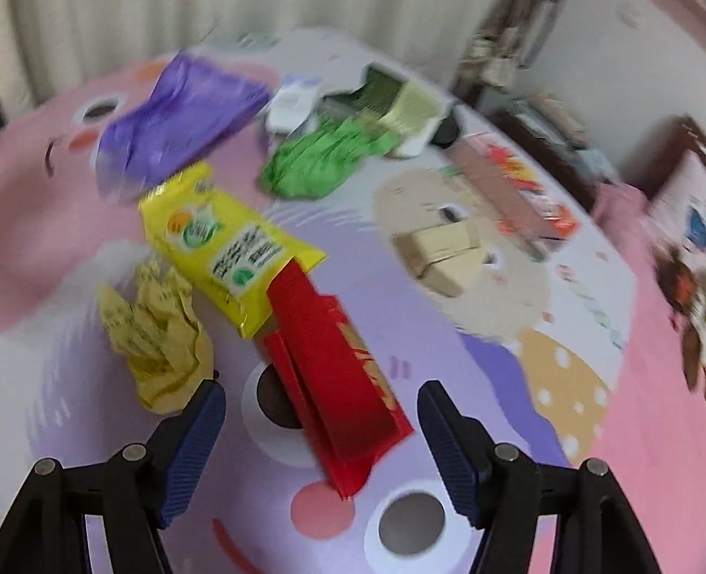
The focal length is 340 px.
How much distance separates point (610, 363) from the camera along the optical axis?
9.75 inches

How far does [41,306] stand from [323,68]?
426mm

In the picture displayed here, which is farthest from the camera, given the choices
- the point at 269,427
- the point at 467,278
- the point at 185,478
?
the point at 467,278

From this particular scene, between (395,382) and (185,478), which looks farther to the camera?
(395,382)

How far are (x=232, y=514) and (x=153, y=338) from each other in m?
0.096

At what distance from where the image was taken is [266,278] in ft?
0.596

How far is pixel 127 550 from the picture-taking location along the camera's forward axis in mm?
37

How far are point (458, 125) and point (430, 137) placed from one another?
0.034 metres

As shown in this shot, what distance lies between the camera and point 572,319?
0.260 meters

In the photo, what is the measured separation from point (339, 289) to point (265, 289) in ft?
0.175

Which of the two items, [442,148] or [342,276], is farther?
[442,148]

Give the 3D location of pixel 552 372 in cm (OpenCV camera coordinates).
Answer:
(15.6, 6.4, 22.5)

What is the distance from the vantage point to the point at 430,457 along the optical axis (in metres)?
0.173

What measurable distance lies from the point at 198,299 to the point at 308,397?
0.092 m

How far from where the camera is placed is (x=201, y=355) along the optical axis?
0.143m

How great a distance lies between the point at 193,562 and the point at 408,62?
3.444 ft

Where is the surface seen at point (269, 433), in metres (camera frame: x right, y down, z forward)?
(-0.043, 0.076, 0.161)

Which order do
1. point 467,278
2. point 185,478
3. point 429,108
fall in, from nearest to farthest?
point 185,478, point 467,278, point 429,108

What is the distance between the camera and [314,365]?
0.141 m

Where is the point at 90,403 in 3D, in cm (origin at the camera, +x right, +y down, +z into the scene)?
(-14.5, 6.5, 14.0)

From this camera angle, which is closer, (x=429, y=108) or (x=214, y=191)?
(x=214, y=191)

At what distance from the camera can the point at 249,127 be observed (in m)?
0.286

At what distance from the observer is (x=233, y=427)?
0.158 metres
